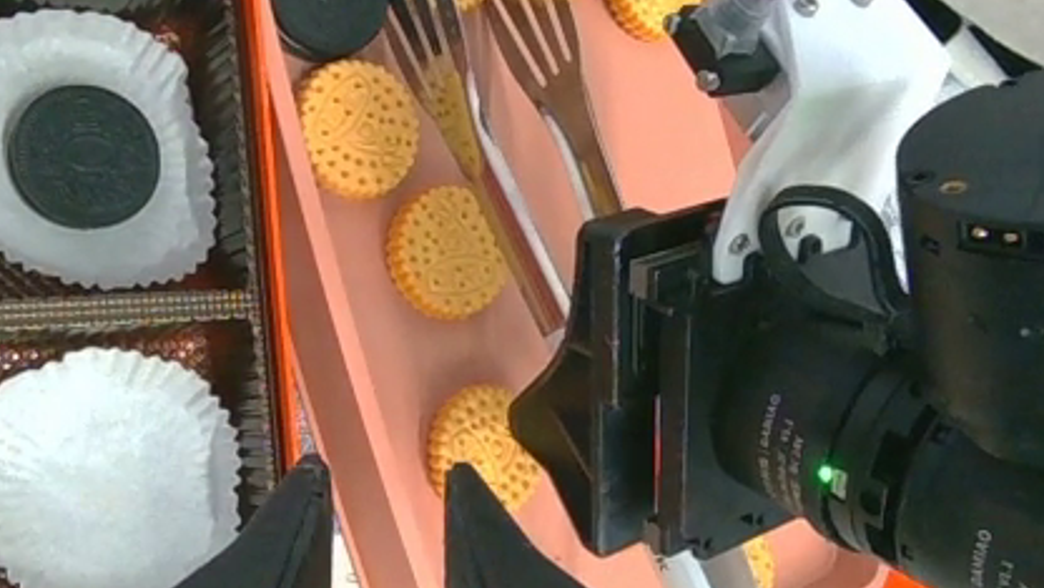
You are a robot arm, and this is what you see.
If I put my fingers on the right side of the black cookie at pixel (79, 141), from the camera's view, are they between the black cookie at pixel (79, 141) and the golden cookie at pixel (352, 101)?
yes
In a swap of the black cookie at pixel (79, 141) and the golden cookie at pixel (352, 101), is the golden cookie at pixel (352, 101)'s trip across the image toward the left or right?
left
